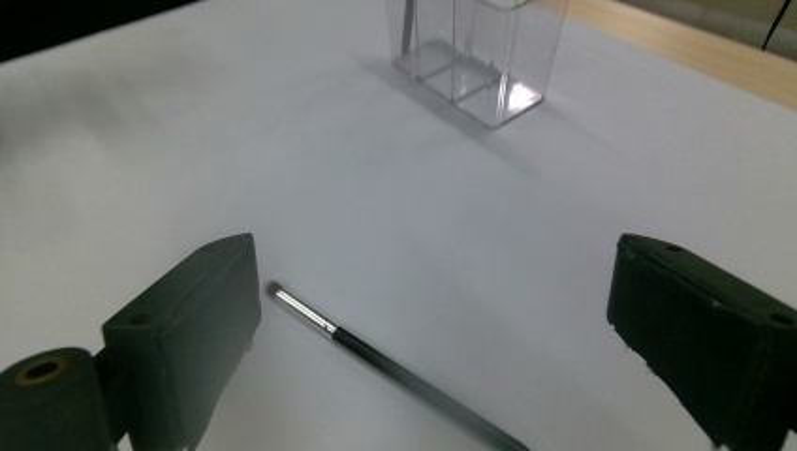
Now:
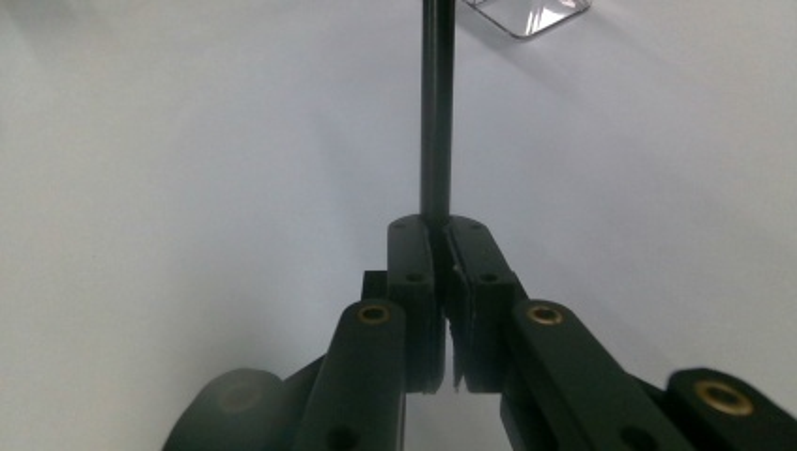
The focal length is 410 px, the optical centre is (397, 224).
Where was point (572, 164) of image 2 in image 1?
[535, 227]
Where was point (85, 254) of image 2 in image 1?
hidden
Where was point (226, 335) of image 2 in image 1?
[273, 374]
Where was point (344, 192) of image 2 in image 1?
[359, 257]
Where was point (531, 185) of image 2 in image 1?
[504, 245]
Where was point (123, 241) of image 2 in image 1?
hidden
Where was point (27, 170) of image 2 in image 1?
[101, 248]
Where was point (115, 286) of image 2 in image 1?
hidden
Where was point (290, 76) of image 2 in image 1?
[309, 163]
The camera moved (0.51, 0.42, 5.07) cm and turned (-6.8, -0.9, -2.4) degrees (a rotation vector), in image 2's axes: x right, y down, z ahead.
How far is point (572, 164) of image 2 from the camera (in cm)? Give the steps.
Match in image 1: (535, 227)
Lens distortion: small
Corrected for the turn = (535, 227) rotated by (6.8, 0.9, 2.4) degrees = (544, 184)
Disparity in x = 544 - 572 = -28 px
Pixels from centre = 544 - 397 = 147 px
Depth = (focal length × move right - pixels from centre × move ahead) / disparity = (410 × 0.51 - 147 × 5.07) / (-28) = (209.1 - 745.29) / (-28) = -536.19 / (-28) = 19.1 cm
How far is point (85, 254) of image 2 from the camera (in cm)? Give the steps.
Match in image 1: hidden, so can't triangulate
Depth by eye ≈ 17.4 cm
